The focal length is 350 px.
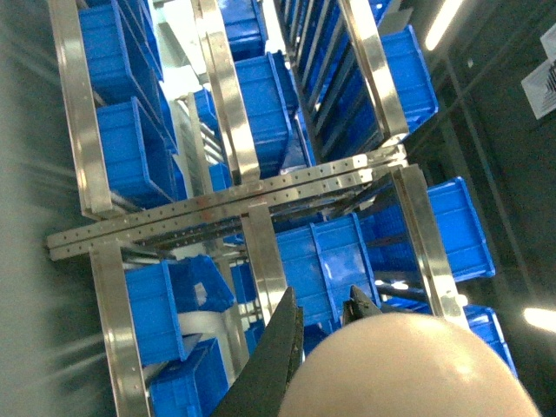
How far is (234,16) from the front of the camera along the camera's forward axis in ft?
4.566

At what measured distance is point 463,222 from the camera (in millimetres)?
1232

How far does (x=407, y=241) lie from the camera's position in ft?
4.304

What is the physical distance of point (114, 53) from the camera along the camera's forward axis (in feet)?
4.573

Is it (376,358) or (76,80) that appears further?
(76,80)

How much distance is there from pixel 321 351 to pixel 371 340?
1.1cm

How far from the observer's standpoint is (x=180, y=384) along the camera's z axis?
1.282 metres

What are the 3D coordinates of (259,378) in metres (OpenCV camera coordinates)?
(-0.005, 0.031, 0.067)

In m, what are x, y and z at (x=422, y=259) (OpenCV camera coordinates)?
(0.457, 0.145, 1.186)

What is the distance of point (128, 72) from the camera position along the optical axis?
4.508 feet

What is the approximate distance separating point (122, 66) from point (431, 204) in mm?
1292

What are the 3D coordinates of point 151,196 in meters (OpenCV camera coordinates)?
(-0.578, -0.085, 1.482)

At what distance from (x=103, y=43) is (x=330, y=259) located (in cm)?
124.9

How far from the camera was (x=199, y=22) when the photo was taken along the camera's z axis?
52.07 inches

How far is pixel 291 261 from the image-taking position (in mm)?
1255

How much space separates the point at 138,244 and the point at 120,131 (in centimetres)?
47.5

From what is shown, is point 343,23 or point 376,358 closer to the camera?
point 376,358

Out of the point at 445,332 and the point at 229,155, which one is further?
the point at 229,155

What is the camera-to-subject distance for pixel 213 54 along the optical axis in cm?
133.3

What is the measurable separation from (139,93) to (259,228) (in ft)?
2.709

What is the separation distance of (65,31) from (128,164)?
0.609 meters
